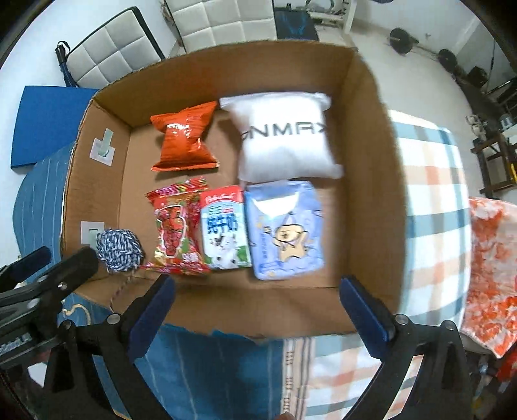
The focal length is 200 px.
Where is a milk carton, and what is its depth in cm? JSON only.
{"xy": [224, 229], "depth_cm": 20.6}
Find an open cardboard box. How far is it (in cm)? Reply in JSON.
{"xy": [365, 161], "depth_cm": 17.3}
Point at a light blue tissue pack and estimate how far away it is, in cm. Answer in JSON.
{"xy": [284, 229], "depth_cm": 20.0}
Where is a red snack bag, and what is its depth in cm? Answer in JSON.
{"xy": [176, 229], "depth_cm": 19.9}
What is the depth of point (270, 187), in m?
0.202
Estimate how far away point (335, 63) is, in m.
0.153
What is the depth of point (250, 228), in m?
0.203
